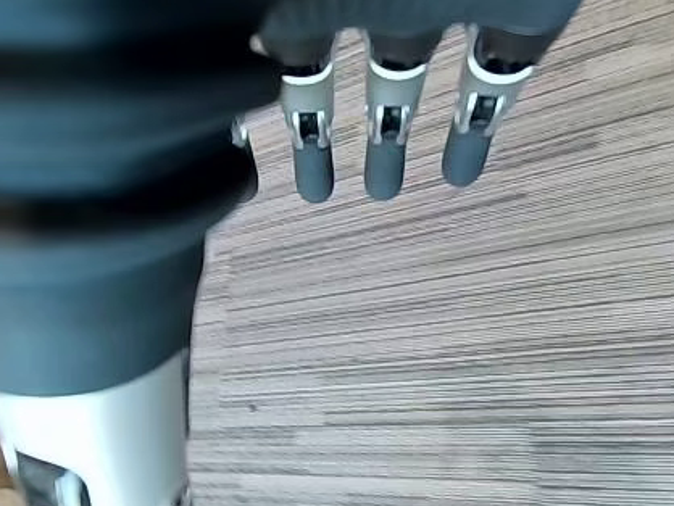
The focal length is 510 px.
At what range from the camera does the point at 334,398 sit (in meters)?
0.661

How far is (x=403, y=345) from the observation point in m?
0.643

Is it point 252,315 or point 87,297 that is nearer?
point 87,297

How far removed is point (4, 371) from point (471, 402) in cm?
57.3

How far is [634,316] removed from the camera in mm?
548

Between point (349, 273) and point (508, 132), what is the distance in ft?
0.873

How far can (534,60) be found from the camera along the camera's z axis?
0.124 m

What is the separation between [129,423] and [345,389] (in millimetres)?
589

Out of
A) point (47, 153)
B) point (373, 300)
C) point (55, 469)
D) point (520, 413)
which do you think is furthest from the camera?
point (373, 300)

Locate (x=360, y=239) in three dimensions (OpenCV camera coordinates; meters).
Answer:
(0.032, -0.018, 0.726)

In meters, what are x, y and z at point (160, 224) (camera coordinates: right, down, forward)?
(-0.021, -0.003, 0.060)

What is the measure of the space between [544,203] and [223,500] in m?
0.569

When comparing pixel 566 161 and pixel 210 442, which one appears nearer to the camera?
pixel 566 161

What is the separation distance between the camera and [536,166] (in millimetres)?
647

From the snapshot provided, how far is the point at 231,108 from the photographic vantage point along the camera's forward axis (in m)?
0.062

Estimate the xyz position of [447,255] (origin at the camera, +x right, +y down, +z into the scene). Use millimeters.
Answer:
(138, 5, 659)

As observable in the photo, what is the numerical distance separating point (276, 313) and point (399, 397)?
8.83 inches

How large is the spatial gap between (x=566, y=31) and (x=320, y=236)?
400 mm

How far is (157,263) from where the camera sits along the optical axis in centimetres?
6.7

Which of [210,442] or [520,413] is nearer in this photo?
[520,413]

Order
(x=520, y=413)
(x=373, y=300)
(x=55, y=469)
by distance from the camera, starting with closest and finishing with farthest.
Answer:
1. (x=55, y=469)
2. (x=520, y=413)
3. (x=373, y=300)

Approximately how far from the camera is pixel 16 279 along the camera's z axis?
0.059 m

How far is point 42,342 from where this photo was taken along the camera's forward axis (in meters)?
0.068
